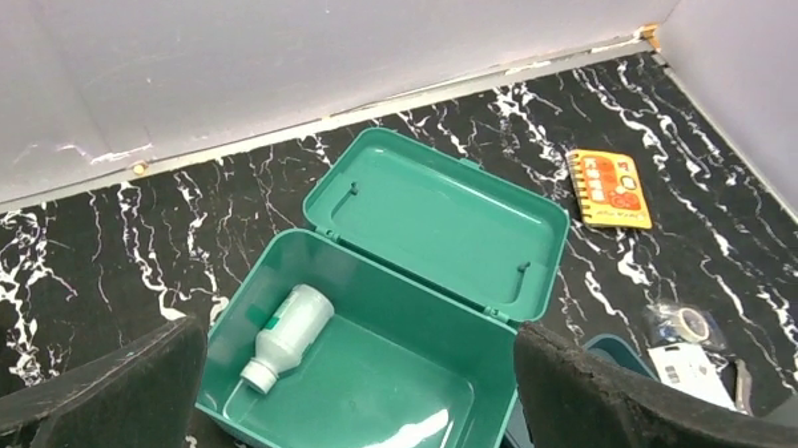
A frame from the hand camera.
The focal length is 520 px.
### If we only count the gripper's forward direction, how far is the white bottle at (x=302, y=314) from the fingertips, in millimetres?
183

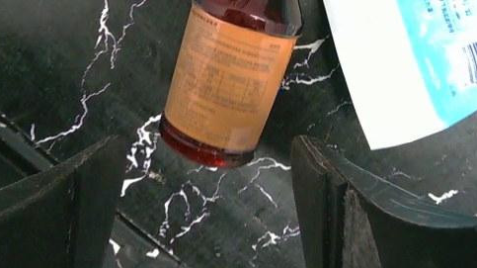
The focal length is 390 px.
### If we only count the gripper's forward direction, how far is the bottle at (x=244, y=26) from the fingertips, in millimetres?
22

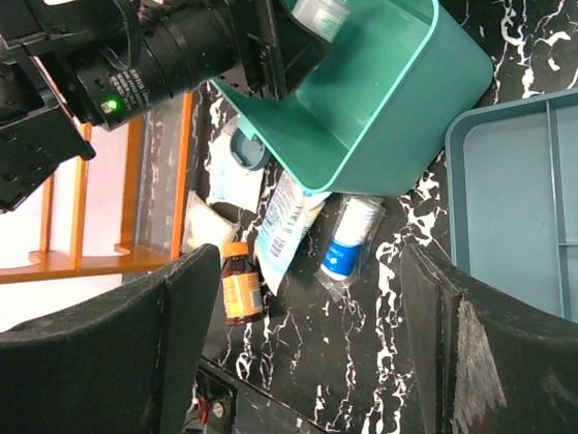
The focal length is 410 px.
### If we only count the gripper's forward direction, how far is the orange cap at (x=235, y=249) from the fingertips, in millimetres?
198

